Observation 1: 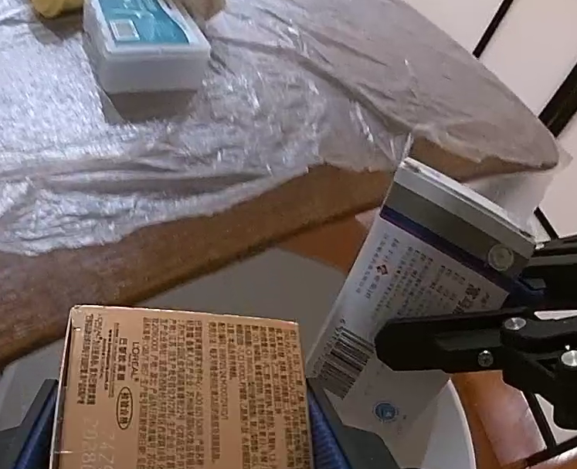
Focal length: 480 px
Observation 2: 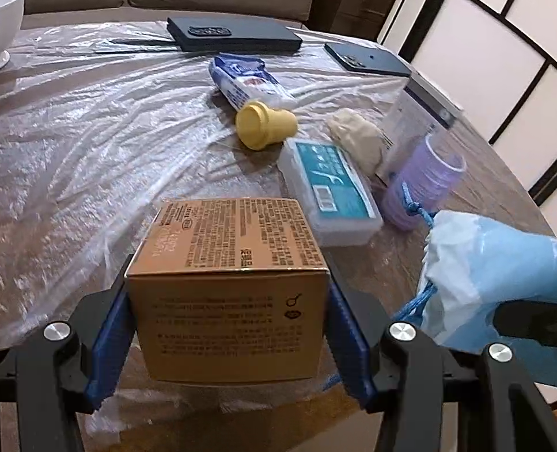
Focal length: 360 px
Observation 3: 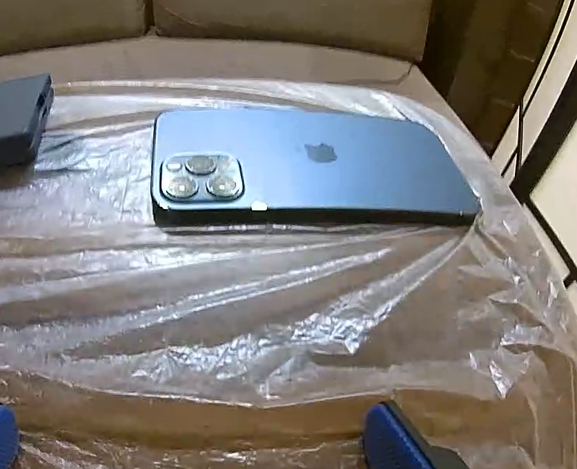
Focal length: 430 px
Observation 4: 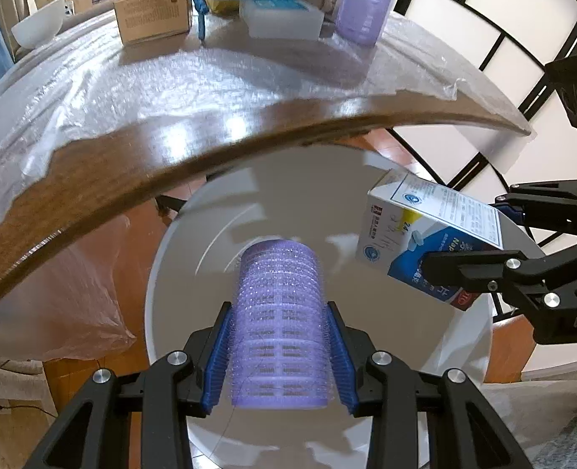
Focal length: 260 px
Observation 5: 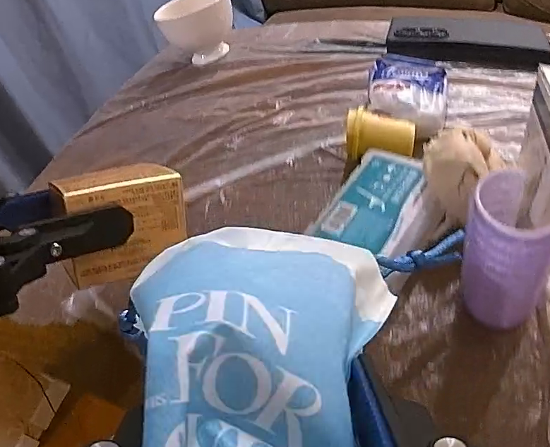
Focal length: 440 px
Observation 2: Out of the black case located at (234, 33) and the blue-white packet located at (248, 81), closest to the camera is the blue-white packet.
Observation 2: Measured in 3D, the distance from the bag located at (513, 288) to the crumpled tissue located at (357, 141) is 154 mm.
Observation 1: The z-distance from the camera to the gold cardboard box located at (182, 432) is 83 mm.
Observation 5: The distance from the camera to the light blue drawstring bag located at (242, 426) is 79 mm.
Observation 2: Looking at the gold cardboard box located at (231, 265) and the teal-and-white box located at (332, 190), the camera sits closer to the gold cardboard box.
